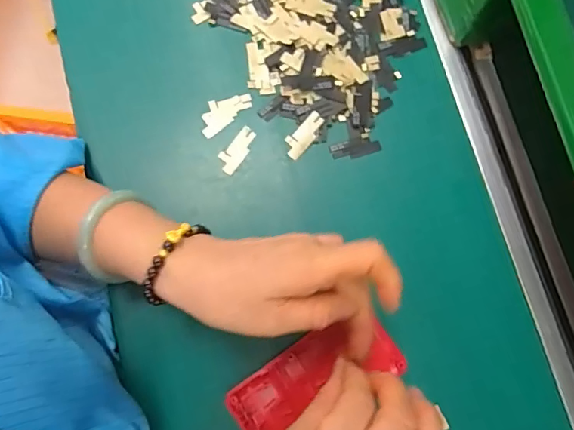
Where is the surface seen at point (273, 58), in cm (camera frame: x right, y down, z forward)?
(-1.1, -12.7, 39.0)

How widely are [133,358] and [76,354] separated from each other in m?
0.10

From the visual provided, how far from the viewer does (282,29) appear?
39.3 cm

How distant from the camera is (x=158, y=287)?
0.28 m

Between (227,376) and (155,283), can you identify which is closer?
(155,283)

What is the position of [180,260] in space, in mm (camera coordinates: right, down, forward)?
(-62, 27, 279)

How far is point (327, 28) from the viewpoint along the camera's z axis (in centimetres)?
39.7

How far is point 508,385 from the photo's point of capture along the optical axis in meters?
0.55

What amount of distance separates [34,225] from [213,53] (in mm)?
194

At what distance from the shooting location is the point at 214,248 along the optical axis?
282mm

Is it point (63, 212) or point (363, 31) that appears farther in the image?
point (363, 31)

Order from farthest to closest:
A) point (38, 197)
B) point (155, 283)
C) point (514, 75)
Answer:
point (514, 75) → point (38, 197) → point (155, 283)

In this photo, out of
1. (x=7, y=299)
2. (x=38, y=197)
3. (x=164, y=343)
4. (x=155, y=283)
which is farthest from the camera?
(x=164, y=343)

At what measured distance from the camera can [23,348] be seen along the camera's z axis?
0.23m

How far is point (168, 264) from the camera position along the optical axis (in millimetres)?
279

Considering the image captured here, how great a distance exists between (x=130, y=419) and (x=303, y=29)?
314mm

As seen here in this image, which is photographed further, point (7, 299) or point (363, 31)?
point (363, 31)

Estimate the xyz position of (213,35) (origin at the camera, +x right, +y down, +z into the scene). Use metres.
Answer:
(-0.062, -0.150, 0.401)

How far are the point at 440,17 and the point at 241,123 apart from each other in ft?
0.62

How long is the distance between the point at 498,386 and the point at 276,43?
17.88 inches

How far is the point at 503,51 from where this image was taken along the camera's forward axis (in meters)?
0.40

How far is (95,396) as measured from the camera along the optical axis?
0.27 meters

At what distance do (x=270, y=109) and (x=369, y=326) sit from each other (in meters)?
0.19
